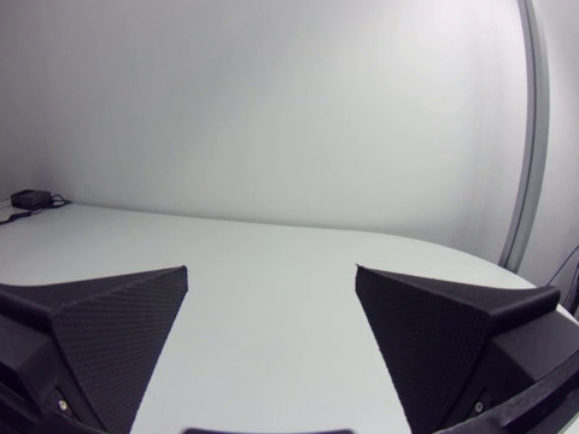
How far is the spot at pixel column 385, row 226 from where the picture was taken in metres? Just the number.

0.795

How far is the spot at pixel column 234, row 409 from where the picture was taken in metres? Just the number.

0.248

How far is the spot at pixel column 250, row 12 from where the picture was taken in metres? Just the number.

0.613

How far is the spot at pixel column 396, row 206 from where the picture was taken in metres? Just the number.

0.772

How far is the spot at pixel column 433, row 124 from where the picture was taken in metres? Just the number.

0.680

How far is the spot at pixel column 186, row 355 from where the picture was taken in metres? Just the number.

0.318

